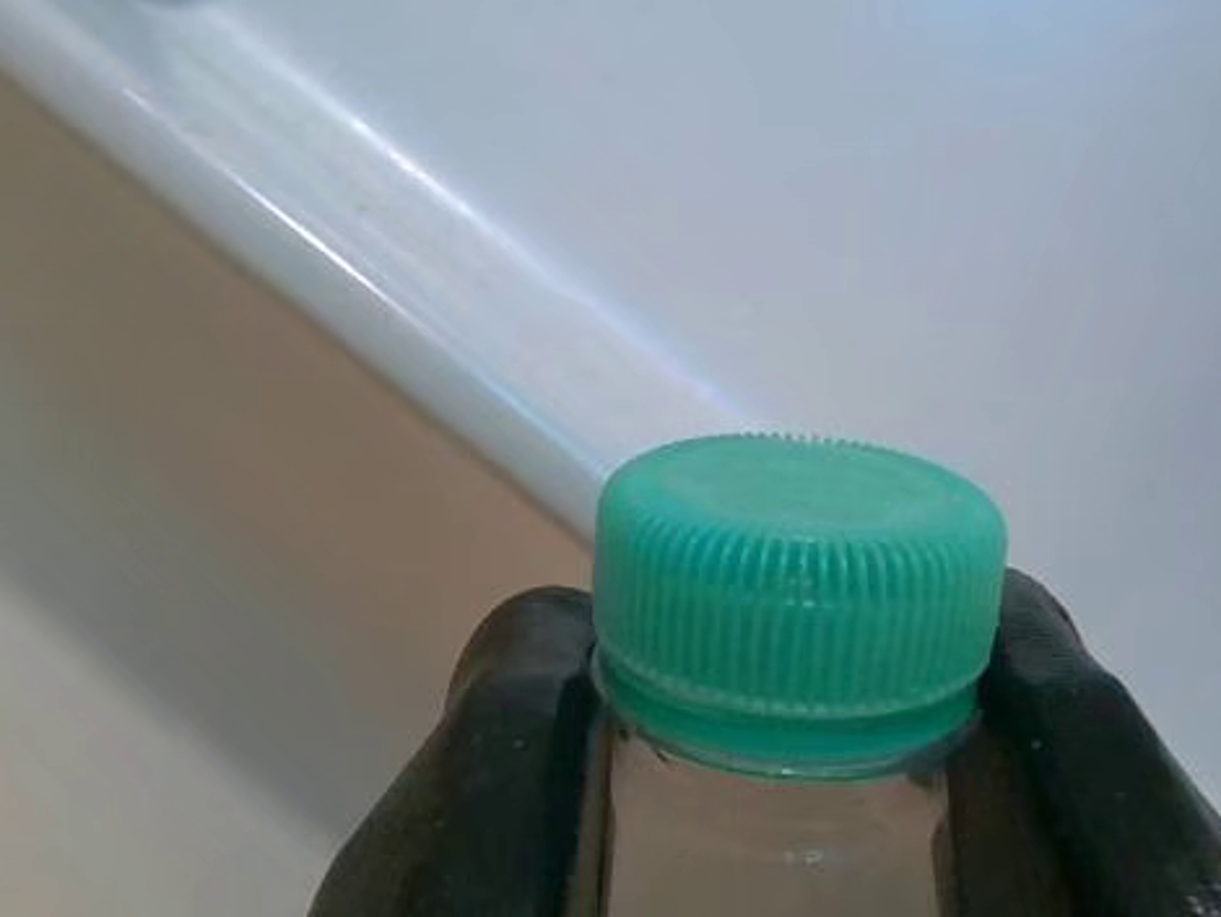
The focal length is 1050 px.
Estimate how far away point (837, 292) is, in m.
0.15
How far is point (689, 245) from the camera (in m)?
0.15
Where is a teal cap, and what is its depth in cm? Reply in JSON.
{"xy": [801, 601], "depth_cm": 6.6}
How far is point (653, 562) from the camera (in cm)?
7.0
